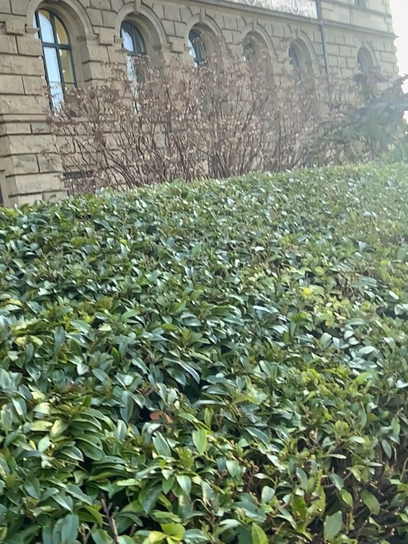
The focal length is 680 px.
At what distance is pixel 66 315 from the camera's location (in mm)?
1945

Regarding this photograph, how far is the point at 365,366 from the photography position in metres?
2.11

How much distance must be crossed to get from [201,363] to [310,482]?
17.3 inches

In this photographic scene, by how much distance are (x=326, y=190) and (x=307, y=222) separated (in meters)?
0.62

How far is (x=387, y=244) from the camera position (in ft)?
10.2

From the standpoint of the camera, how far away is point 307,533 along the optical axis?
1748 millimetres

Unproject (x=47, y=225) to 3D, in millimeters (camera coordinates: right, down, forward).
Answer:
(-564, -167, 2427)

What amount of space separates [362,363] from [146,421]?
75 centimetres

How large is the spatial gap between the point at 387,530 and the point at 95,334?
97 cm

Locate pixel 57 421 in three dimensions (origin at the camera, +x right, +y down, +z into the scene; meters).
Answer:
(-0.34, 0.35, 1.60)

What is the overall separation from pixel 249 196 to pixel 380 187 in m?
1.12

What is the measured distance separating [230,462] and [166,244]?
1.06 meters

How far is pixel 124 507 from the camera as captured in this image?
1.45 meters

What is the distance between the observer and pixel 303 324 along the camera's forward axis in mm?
2284

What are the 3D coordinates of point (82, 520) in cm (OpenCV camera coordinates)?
(-25, 50, 140)

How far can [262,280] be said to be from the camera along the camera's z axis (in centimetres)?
245

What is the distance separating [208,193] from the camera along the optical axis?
3.16 metres

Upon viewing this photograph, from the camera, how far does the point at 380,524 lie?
6.43 feet
